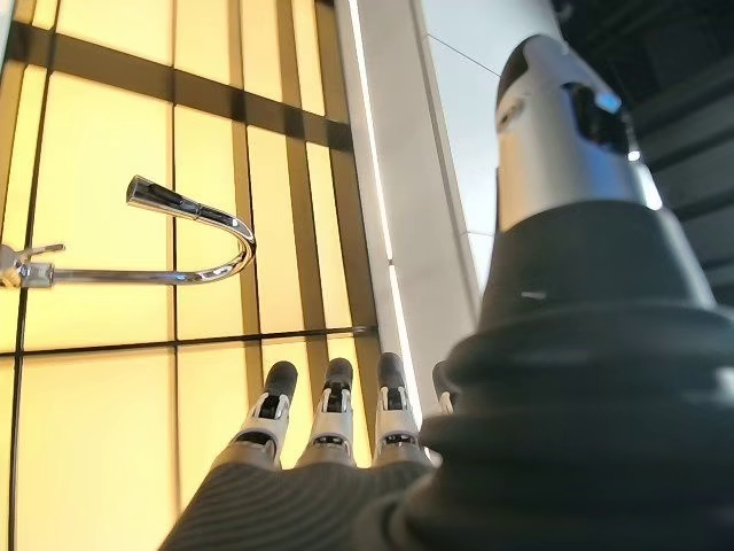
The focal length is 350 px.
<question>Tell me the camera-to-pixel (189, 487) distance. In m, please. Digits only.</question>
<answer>0.605</answer>
